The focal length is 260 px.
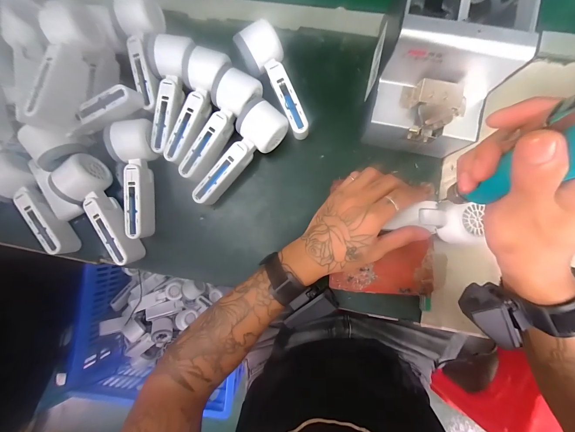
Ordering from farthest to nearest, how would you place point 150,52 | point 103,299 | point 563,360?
point 103,299 → point 150,52 → point 563,360

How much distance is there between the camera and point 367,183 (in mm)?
297

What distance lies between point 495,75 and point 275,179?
27.7 centimetres

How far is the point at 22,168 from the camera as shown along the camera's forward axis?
0.352 meters

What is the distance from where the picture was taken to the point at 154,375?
1.003ft

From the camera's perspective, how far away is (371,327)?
0.498 m

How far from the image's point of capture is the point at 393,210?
0.915 feet

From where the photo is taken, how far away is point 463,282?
349 millimetres

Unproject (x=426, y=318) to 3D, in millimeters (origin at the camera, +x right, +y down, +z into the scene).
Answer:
(192, 142, 361)

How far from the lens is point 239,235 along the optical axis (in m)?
0.410

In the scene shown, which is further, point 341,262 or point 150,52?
point 150,52

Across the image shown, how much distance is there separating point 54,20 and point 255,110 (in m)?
0.256

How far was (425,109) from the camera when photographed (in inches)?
11.25

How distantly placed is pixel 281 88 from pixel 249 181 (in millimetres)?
135

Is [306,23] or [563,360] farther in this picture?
[306,23]

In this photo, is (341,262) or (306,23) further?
(306,23)

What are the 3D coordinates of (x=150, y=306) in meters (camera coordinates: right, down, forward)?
(-0.402, 0.265, 0.762)

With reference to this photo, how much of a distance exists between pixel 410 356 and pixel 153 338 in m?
0.664

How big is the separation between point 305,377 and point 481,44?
465 millimetres

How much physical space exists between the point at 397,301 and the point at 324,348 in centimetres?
16.1

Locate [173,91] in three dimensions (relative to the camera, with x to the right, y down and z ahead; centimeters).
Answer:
(-15.8, -17.1, 36.1)

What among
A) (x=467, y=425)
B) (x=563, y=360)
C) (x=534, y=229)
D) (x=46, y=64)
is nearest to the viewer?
(x=534, y=229)

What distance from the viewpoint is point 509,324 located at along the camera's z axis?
23.3cm
